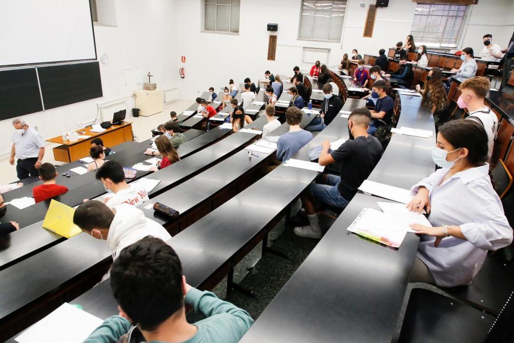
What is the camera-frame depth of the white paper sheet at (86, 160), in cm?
618.8
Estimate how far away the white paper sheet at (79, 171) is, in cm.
566.4
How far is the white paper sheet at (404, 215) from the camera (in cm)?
199.1
